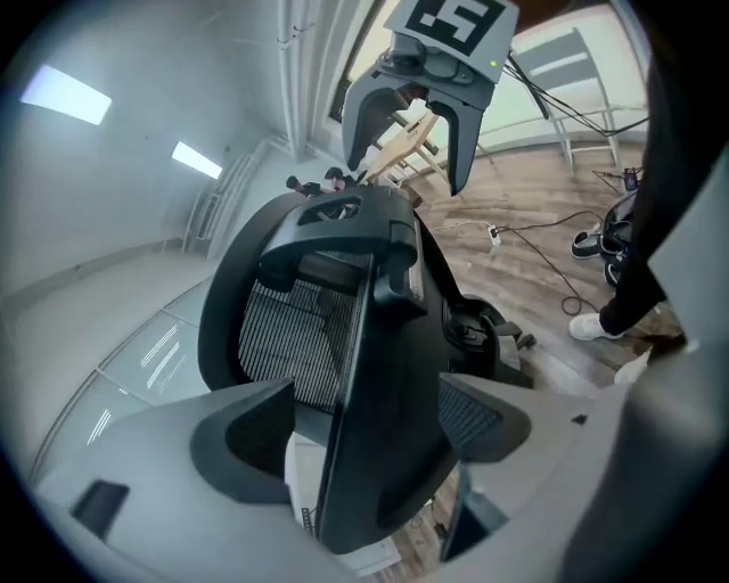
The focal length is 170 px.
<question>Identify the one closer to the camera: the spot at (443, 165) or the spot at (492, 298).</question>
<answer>the spot at (492, 298)</answer>
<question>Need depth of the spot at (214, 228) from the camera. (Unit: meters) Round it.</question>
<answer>2.5 m</answer>
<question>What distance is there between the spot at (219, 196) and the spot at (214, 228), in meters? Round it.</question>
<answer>0.6 m</answer>
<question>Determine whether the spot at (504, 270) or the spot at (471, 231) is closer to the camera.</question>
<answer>the spot at (504, 270)</answer>
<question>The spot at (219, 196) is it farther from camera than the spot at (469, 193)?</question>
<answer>yes</answer>
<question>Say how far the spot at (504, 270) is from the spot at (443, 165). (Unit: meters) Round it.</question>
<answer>1.7 m</answer>
